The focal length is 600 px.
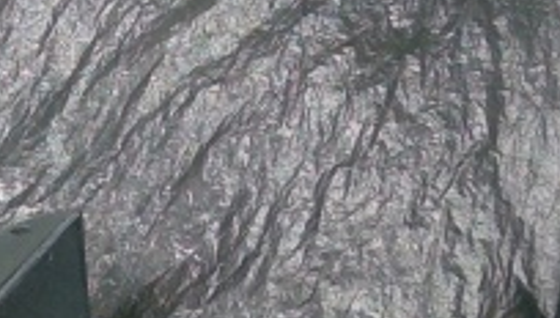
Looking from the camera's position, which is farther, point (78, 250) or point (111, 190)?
point (111, 190)

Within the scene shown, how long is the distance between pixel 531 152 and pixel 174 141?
0.238 feet

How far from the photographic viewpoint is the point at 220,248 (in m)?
0.110

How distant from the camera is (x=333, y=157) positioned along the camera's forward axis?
0.397 feet

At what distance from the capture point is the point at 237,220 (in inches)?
4.46

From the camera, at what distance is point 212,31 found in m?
0.138

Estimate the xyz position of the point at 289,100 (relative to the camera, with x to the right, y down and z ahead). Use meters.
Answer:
(0.002, -0.012, 0.128)

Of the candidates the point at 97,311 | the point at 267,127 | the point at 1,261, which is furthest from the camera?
the point at 267,127

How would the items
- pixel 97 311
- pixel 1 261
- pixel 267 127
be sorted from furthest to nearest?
pixel 267 127 > pixel 97 311 > pixel 1 261

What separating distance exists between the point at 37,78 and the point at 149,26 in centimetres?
2.8

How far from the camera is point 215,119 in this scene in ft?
0.411

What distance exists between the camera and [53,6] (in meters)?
0.140

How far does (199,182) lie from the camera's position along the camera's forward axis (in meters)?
0.117

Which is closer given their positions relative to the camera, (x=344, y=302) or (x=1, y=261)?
(x=1, y=261)

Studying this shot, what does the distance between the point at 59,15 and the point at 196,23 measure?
32 millimetres

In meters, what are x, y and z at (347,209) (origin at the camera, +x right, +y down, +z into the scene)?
(0.013, 0.010, 0.115)

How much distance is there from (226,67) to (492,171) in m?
0.060

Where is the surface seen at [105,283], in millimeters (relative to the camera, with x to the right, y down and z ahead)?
(-32, 23, 107)

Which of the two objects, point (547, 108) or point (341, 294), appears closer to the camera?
point (341, 294)

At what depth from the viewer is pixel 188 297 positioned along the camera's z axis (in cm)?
10.5

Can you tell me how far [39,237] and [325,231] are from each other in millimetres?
54

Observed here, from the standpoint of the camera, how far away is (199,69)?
132mm
